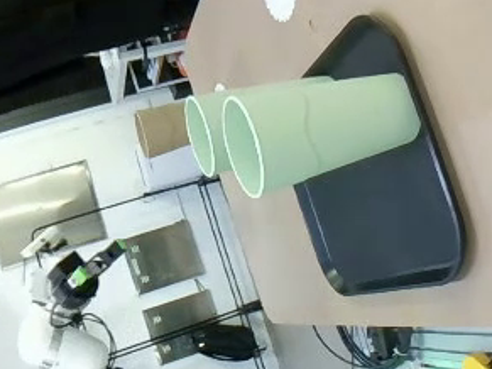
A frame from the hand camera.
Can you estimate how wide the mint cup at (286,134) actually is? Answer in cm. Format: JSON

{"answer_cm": 7.2}

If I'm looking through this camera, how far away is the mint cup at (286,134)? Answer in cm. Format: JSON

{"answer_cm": 46.9}

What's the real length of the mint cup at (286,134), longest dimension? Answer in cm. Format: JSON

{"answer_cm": 16.7}

